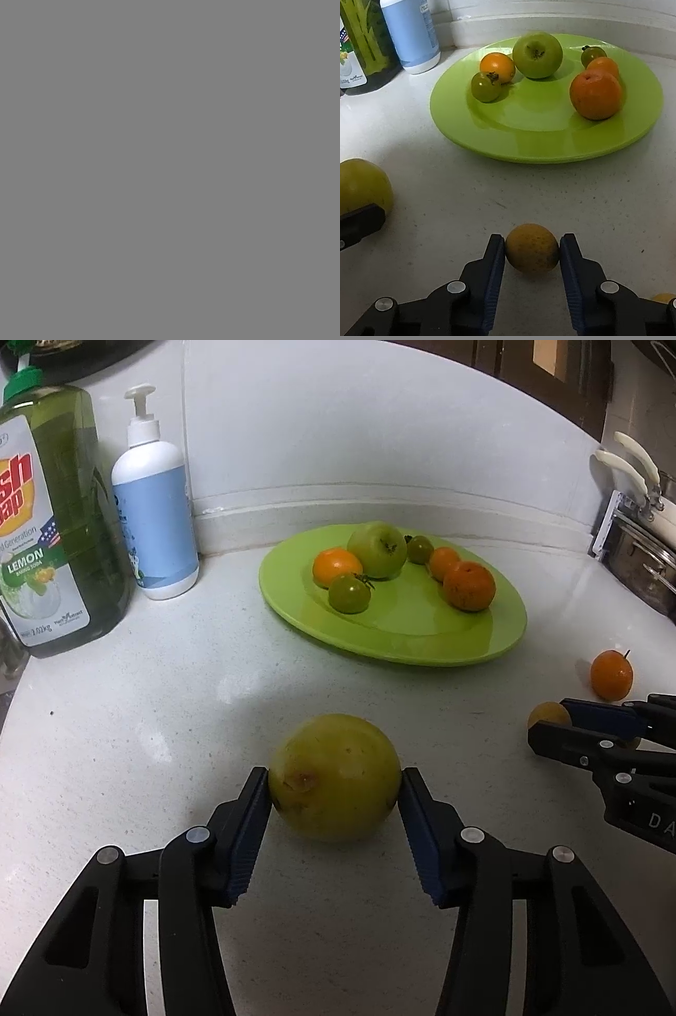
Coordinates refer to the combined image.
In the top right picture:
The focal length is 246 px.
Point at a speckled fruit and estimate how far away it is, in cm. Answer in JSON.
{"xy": [531, 247], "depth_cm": 11.3}
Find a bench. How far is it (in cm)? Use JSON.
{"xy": [608, 187], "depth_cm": 16.2}
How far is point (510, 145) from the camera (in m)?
0.171
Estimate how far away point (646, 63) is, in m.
0.270
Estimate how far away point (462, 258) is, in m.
0.139
